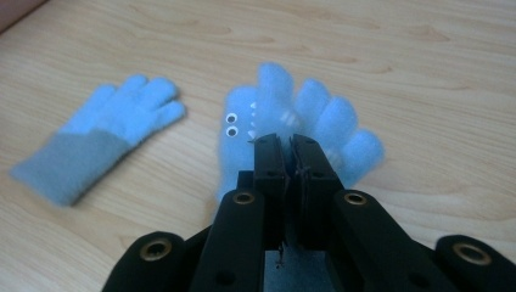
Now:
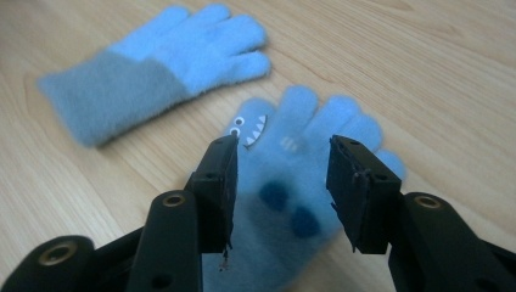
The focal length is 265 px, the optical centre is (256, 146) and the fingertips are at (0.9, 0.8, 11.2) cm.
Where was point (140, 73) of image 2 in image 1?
[89, 141]
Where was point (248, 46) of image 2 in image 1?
[165, 99]
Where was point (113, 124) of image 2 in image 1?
[80, 183]
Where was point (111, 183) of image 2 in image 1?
[90, 227]
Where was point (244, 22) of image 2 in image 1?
[158, 83]
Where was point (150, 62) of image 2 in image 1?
[95, 131]
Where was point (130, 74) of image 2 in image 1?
[82, 144]
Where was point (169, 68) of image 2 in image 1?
[111, 131]
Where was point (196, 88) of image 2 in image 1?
[135, 139]
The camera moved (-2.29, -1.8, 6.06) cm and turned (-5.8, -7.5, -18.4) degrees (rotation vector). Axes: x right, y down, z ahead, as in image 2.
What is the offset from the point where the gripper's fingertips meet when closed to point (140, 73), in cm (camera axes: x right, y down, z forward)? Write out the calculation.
Match in image 1: (89, 141)
Lens distortion: small
Without the rotation = (89, 141) rotated by (5.8, 7.5, 18.4) degrees = (145, 71)
Shift in x = 145 − 140 = 5 px, too small to triangulate
Estimated depth ≈ 14.6 cm
Right of the camera = (x − centre x) × depth / focal length = (140 − 256) × 14.6 / 265 = -6.4 cm
Down from the camera = (y − centre y) × depth / focal length = (73 − 146) × 14.6 / 265 = -4.0 cm
Offset = (right, down, depth) − fingertips = (-6.4, -4.0, 14.6) − (0.9, 0.8, 11.2) = (-7.3, -4.8, 3.4) cm
Between the fingers? no
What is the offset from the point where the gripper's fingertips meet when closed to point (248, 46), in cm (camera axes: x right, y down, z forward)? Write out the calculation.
Match in image 1: (165, 99)
Lens distortion: small
Without the rotation = (165, 99) rotated by (5.8, 7.5, 18.4) degrees = (223, 52)
Shift in x = 223 − 248 = -25 px
Pixels from centre = 223 − 256 = -33 px
Depth = (focal length × move right − pixels from centre × move ahead) / shift = (265 × (-2.29) − (-33) × 6.06) / (-25) = (-606.85 − (-199.98)) / (-25) = -406.87 / (-25) = 16.3 cm
Right of the camera = (x − centre x) × depth / focal length = (248 − 256) × 16.3 / 265 = -0.5 cm
Down from the camera = (y − centre y) × depth / focal length = (46 − 146) × 16.3 / 265 = -6.2 cm
Offset = (right, down, depth) − fingertips = (-0.5, -6.2, 16.3) − (0.9, 0.8, 11.2) = (-1.4, -7.0, 5.1) cm
Between the fingers? no
